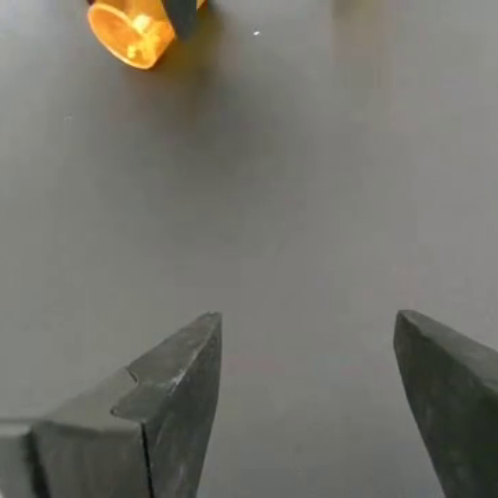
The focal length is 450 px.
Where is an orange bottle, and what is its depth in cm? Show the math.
Location: (132, 26)
Endpoints: (94, 34), (174, 34)
Size in pixels = 174 - 94 = 80 px
True size ~ 4.2 cm
Depth = focal length * true size / size in pixels = 450 * 4.2 / 80 = 23.6 cm
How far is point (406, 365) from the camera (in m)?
0.099
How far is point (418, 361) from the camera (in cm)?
9.2
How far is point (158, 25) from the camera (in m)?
0.232
